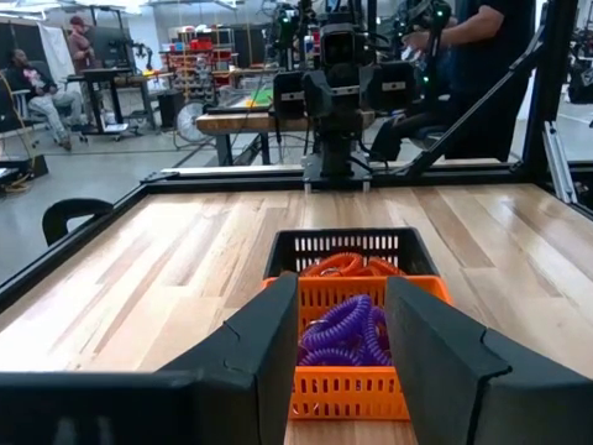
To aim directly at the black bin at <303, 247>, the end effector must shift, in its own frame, down.
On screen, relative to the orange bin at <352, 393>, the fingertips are higher.
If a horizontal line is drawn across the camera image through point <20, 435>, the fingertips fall above it.
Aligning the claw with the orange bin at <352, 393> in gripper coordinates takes 0.016 meters right and 0.142 meters down.
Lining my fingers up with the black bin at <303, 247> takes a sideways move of 0.023 meters left.
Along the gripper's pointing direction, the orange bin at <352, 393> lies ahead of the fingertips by 0.117 meters.
